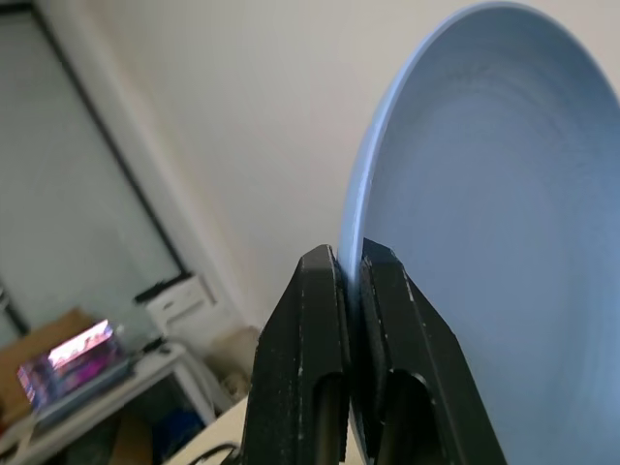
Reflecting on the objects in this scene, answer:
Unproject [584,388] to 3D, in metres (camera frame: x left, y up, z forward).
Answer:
(-0.121, -0.068, 0.163)

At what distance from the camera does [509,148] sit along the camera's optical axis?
0.15 metres

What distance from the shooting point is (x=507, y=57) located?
13.9 centimetres

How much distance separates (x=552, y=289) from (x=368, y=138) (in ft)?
0.44

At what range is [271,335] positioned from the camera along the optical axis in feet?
0.21

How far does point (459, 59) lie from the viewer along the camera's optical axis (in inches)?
4.95

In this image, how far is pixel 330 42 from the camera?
789 mm

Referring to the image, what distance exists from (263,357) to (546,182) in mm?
159

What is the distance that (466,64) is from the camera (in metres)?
0.13

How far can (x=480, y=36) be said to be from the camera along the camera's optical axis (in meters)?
0.12

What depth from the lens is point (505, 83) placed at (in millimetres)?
145

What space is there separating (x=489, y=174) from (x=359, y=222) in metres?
0.09

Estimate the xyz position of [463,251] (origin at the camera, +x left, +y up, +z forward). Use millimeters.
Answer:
(-56, -7, 135)

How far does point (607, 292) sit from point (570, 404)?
0.185 ft

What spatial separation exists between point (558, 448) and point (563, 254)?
80 mm

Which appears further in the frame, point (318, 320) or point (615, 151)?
point (615, 151)

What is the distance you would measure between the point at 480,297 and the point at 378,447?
0.09 metres

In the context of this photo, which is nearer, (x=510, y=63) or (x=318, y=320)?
(x=318, y=320)

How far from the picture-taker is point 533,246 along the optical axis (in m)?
0.16

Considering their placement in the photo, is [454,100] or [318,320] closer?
[318,320]

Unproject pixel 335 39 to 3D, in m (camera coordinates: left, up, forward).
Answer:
(-0.064, 0.397, 0.782)
